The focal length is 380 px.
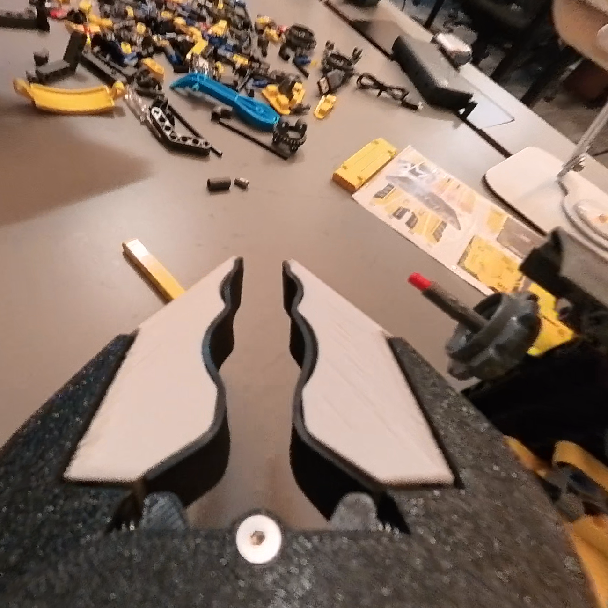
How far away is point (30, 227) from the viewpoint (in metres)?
0.196

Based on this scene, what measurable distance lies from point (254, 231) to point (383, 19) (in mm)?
544

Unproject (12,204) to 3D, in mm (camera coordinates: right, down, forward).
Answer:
(-168, -57, 199)

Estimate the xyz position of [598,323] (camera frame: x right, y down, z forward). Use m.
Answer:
(0.085, 0.005, 0.120)

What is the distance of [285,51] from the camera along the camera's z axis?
406mm

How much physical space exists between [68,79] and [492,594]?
0.371 meters

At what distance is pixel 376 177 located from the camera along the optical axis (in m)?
0.344

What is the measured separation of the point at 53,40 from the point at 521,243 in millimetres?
443

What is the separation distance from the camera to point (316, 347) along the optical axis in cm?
9.4

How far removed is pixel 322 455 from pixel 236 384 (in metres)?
0.128

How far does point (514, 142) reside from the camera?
1.608 feet

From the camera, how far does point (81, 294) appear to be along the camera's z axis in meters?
0.187

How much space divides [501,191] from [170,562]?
0.435 metres

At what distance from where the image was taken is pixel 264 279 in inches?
9.31

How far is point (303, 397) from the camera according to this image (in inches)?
3.14

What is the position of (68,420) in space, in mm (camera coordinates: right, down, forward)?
(-46, 22, 69)

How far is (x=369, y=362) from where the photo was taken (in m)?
0.090
